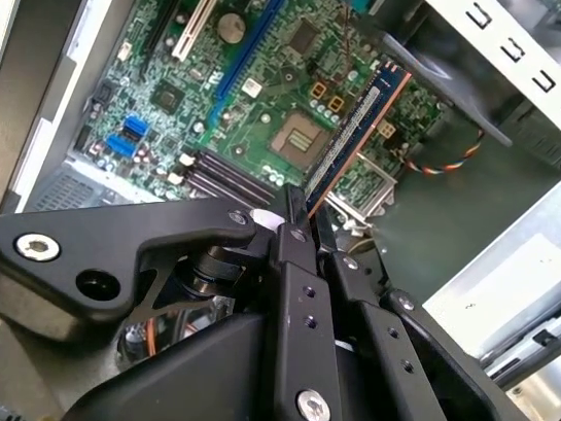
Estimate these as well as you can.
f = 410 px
Q1. Longest visible extent of the ram at column 359, row 135?
A1. It's about 5.3 cm long.

Q2. How far apart are the ram at column 359, row 135 and the green motherboard at column 190, row 94 in real space, point to point?
A2. Somewhere around 23.1 cm.

